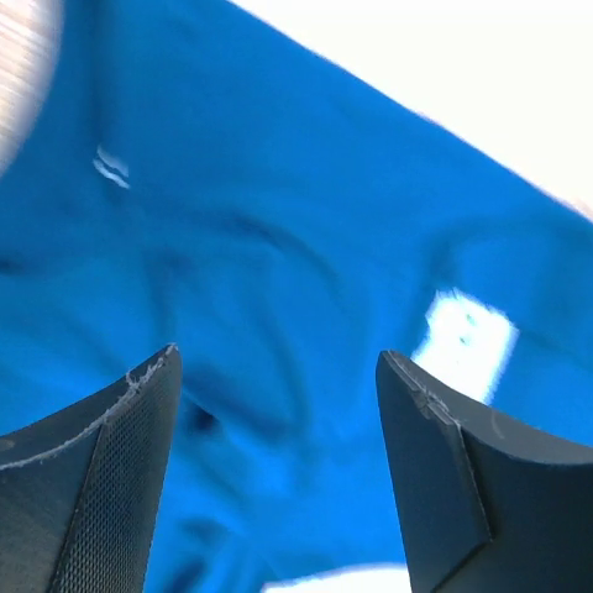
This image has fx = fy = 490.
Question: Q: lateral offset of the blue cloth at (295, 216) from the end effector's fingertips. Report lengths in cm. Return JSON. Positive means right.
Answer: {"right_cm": 0.6}

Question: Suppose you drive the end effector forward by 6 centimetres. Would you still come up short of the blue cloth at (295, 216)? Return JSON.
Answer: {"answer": true}

